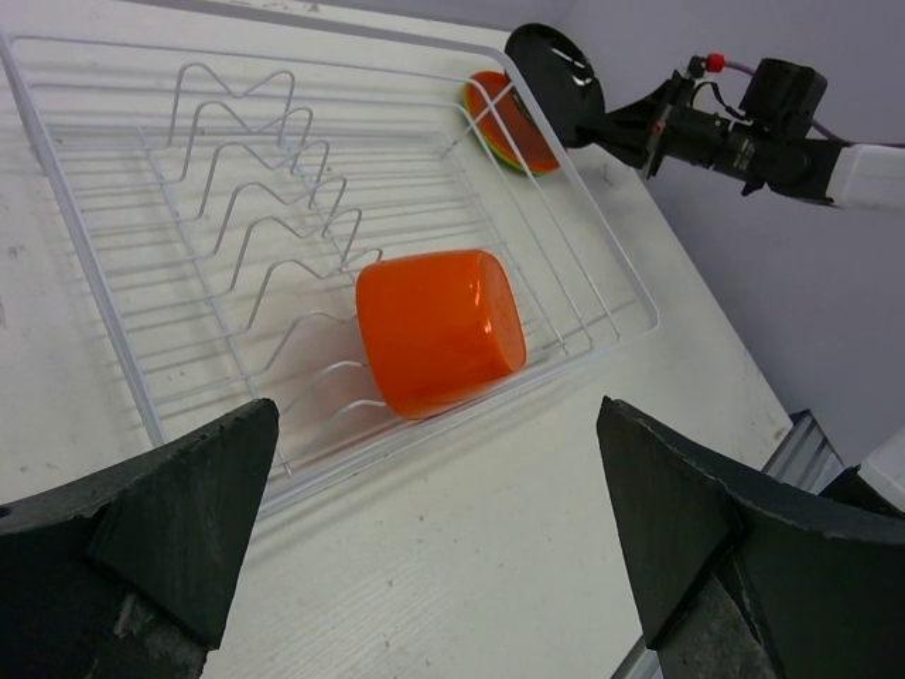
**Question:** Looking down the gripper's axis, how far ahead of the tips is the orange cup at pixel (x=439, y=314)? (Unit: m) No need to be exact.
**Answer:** 0.15 m in the pointing direction.

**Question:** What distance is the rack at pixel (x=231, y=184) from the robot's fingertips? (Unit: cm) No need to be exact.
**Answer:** Around 37 cm, I'd say.

